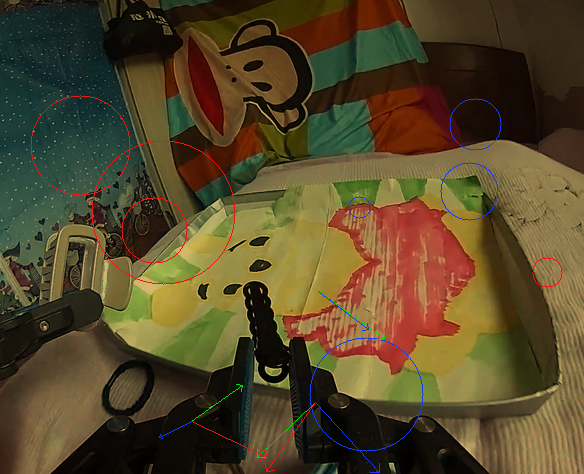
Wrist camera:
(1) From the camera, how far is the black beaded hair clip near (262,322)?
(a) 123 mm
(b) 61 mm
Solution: a
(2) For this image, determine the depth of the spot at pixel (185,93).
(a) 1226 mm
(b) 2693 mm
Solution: a
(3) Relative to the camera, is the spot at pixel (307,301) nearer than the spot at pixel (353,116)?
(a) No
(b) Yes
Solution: b
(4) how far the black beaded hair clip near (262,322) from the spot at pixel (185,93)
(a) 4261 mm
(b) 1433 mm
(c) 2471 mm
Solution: b
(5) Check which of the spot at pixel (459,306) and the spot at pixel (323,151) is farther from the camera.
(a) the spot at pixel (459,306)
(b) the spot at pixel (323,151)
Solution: b
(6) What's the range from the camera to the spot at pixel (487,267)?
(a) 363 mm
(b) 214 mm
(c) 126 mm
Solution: b
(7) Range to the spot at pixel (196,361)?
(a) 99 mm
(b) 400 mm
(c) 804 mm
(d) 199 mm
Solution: d
